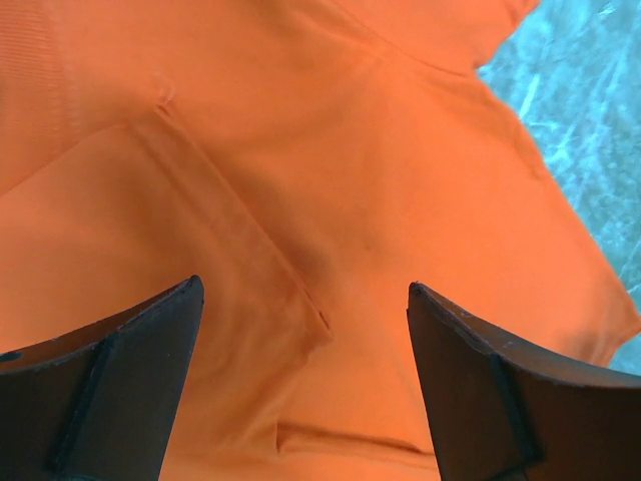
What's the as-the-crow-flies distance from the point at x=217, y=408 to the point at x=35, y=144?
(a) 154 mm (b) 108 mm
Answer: (a)
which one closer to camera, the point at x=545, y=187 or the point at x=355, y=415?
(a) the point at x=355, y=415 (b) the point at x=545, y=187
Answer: (a)
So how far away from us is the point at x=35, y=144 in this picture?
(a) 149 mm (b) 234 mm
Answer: (a)
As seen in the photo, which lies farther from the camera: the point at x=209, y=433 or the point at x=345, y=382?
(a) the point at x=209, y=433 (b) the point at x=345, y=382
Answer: (b)
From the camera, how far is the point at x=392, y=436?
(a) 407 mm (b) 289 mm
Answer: (b)
